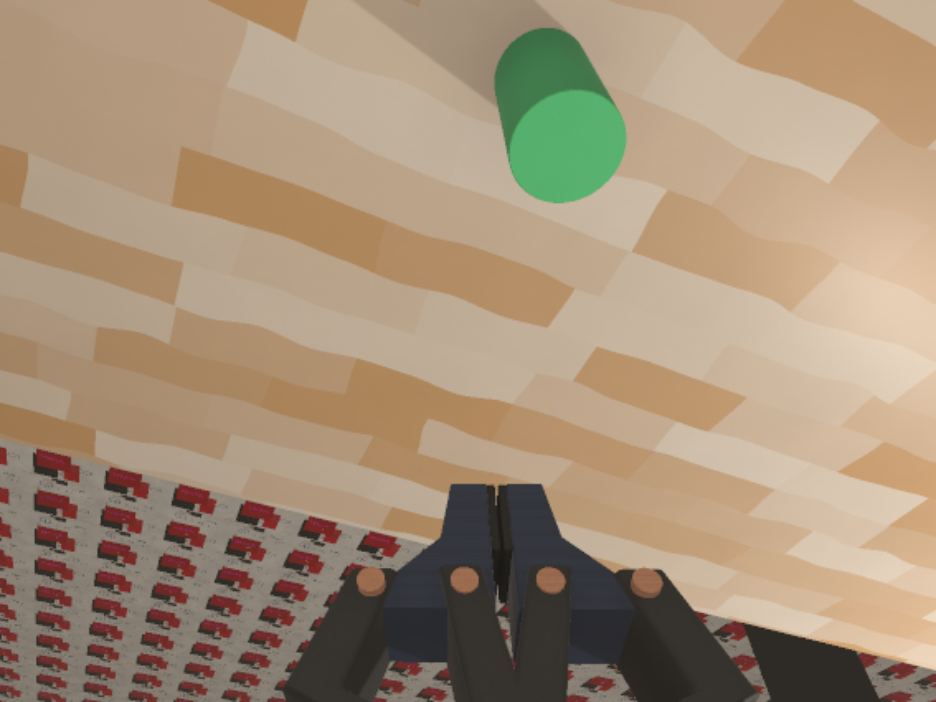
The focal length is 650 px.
**remaining end effector advance to the cylinder at (557, 118) in m? Reply in plain English.**
Along the gripper's pointing direction, the cylinder at (557, 118) lies ahead of the fingertips by 0.110 meters.

**Please estimate how far the point at (401, 232) lies ahead of the gripper tips along its pointing axis. Give it in m. Reply in plain English.**
The along-axis distance from the fingertips to the point at (401, 232) works out to 0.177 meters.

**What's the lateral misalignment of the point at (330, 25) relative to the jaws in m? Reply in plain English.**
Relative to the jaws, the side-to-side position of the point at (330, 25) is 0.050 meters left.

**Please report the distance between the lens and the point at (330, 25). Give it in m. Reply in plain English.**
In this image, the depth of the point at (330, 25) is roughly 0.230 meters.

**Do we move right or left to line up with the cylinder at (557, 118)? Reply in plain English.**
The cylinder at (557, 118) is positioned to the gripper's right.

